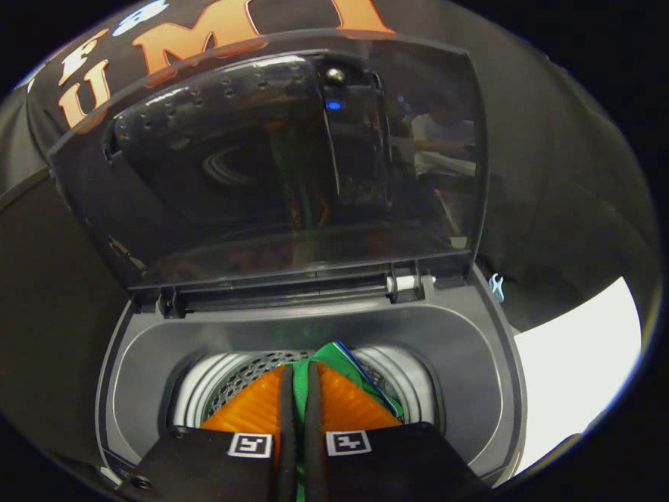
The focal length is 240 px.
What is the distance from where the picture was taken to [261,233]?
19.1 centimetres

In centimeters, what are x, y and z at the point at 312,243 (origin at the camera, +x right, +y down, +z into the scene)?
(-1.8, -0.8, 20.2)

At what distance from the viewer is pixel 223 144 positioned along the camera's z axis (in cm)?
13.9

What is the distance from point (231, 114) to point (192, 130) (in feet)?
0.102

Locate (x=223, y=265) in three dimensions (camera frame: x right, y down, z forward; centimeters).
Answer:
(-10.1, 1.4, 20.7)

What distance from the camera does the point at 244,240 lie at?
0.194m

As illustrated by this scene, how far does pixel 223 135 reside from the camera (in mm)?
135

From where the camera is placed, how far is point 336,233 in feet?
0.653

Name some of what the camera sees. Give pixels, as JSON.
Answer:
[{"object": "pale collar", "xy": [415, 384]}, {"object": "perforated metal drum", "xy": [245, 373]}, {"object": "green cloth", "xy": [339, 358]}, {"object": "washing machine", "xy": [476, 365]}, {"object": "dark see-through lid", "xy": [264, 168]}]

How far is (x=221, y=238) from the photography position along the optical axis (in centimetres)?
18.9

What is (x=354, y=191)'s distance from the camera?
176mm

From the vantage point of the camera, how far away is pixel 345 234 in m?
0.201

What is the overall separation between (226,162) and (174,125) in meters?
0.054
